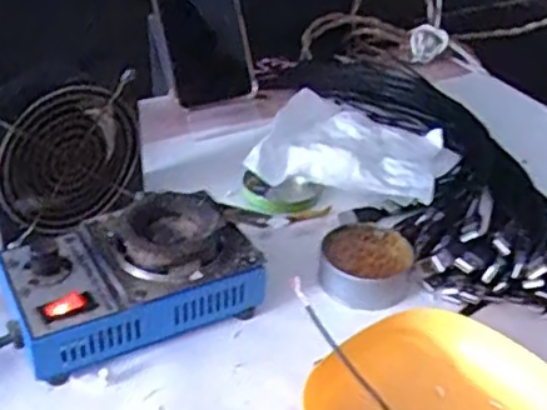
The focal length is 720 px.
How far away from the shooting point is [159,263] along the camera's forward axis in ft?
1.451

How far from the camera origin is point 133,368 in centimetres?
43.4

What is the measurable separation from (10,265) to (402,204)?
0.957ft

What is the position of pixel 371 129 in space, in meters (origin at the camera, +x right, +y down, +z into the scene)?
(0.090, -0.070, 0.664)

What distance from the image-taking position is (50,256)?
44.2 centimetres

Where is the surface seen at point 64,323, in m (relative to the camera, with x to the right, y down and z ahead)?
(-0.120, 0.068, 0.412)

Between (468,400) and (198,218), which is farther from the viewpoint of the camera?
(198,218)

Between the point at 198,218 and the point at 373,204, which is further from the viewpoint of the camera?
the point at 373,204

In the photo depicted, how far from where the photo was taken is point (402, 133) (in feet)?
2.189

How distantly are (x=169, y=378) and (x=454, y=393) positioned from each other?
0.170m

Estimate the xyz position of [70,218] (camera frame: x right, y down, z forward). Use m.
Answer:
(-0.150, 0.010, 0.531)

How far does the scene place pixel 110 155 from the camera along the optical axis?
54.5cm

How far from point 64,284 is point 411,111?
0.394 m

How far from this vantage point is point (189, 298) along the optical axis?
0.443 metres

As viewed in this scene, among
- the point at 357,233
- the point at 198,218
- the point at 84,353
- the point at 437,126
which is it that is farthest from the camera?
the point at 437,126

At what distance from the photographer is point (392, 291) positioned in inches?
19.27

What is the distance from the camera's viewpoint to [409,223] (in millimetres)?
566

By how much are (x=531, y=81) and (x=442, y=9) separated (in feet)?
0.685

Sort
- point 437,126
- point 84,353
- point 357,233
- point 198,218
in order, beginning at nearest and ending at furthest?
point 84,353
point 198,218
point 357,233
point 437,126

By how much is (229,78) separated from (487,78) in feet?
1.008

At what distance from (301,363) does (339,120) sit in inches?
10.76

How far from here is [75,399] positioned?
41.4cm

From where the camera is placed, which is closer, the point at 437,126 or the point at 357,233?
the point at 357,233
